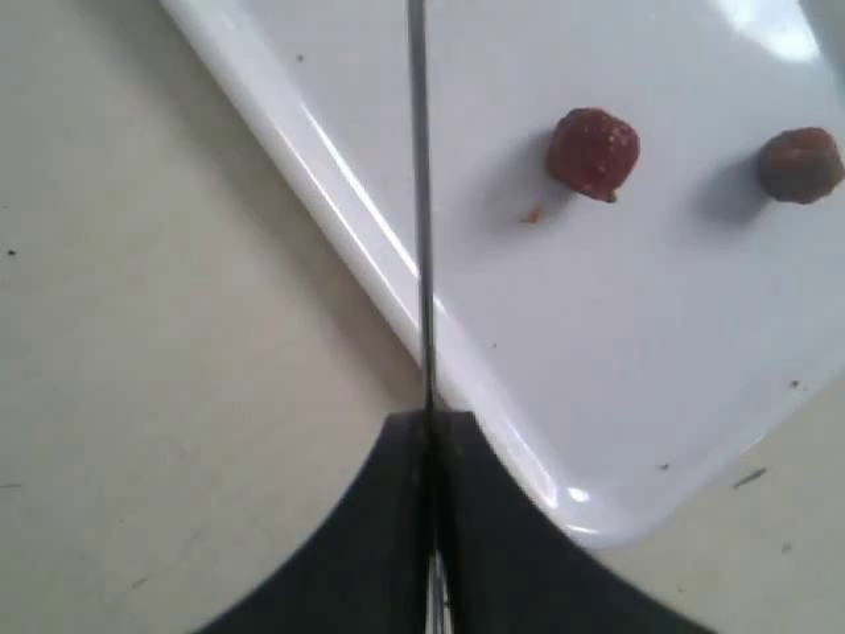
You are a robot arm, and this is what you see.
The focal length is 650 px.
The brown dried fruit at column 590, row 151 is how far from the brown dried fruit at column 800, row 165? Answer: 7.3 centimetres
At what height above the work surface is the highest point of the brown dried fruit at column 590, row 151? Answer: 2.6 centimetres
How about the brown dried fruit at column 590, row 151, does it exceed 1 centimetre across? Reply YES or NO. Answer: YES
